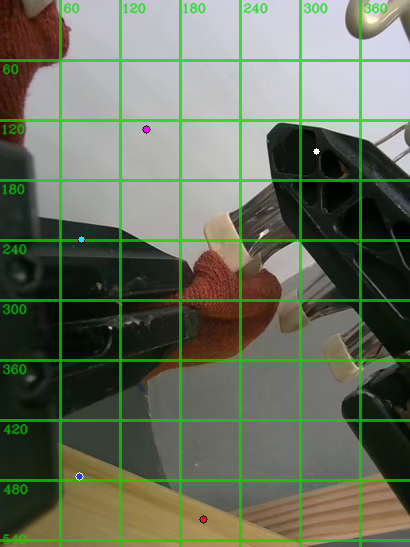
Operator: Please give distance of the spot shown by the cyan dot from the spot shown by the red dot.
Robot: Approx. 12.2 in.
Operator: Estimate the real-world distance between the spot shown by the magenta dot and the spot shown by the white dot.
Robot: Approx. 29.0 in.
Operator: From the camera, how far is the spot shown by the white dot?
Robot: Approx. 3.0 in.
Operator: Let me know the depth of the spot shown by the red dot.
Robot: Approx. 11.2 in.
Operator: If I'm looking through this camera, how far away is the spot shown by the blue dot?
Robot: Approx. 8.7 in.
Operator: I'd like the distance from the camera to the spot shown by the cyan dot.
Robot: Approx. 2.6 in.
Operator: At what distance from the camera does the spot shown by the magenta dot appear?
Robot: Approx. 28.9 in.
